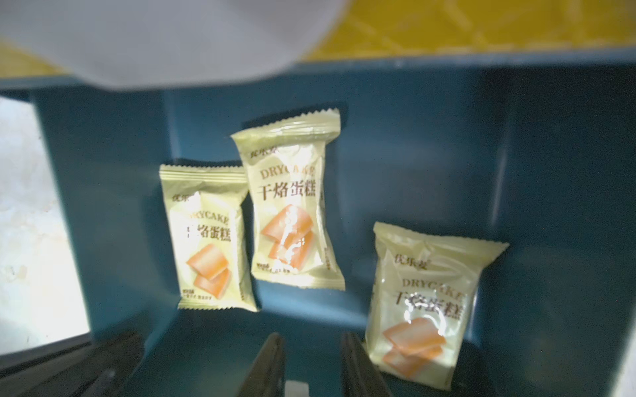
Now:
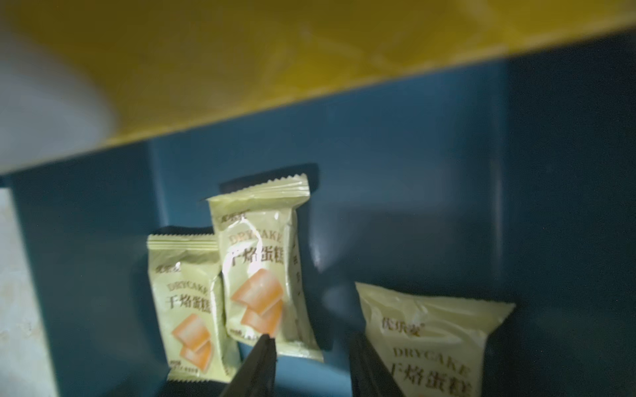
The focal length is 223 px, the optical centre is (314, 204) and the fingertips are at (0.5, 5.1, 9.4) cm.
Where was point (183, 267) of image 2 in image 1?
[202, 197]
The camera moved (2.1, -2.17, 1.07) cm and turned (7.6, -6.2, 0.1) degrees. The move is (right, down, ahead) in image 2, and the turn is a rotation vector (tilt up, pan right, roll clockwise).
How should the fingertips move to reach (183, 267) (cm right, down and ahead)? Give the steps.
Same point in image 1: (202, 197)
Lens distortion: small
With the camera's turn undone = (202, 197) rotated by (-7.6, 6.2, -0.1) degrees = (230, 226)
Shift in x = 230 - 183 = 47 px
Pixels from centre = 230 - 314 = -84 px
Depth = (focal length × move right - pixels from centre × move ahead) / shift = (223 × 2.1 - (-84) × 1.07) / 47 = (468.3 - (-89.88)) / 47 = 558.18 / 47 = 11.9 cm
Right of the camera ≈ -7.0 cm
Down from the camera ≈ 3.1 cm
From the fingertips = (right, down, depth) - fingertips = (-7.0, 3.1, 11.9) - (0.5, 5.1, 9.4) = (-7.5, -2.0, 2.5) cm
Between the fingers? no
